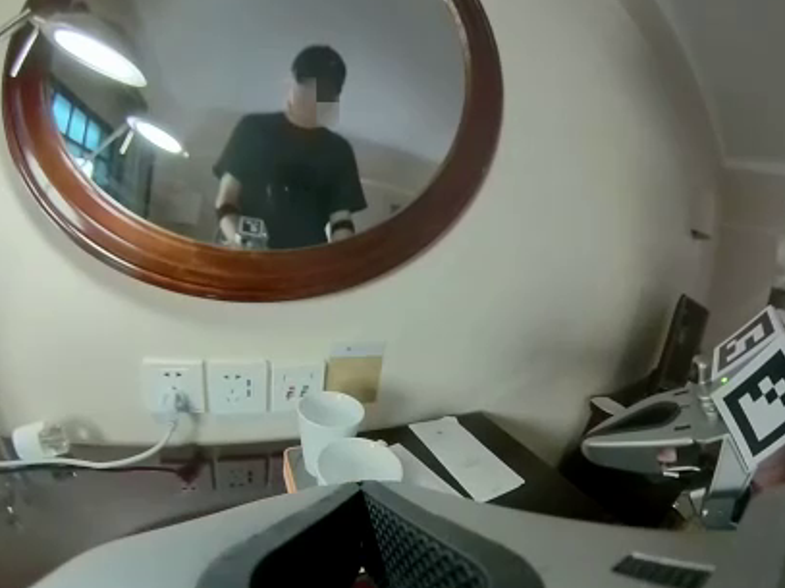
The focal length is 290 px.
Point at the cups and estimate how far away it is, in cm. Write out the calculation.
Location: (361, 461)
Edge pixels: (318, 462), (397, 458)
Span in pixels = √((397 - 318)² + (462 - 458)²) = 79 px
Actual span ≈ 8.2 cm
Distance = focal length × actual span / span in pixels = 290 × 8.2 / 79 = 30.1 cm
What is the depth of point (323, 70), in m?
0.33
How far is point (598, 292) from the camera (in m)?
0.76
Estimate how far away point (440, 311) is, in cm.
53.5
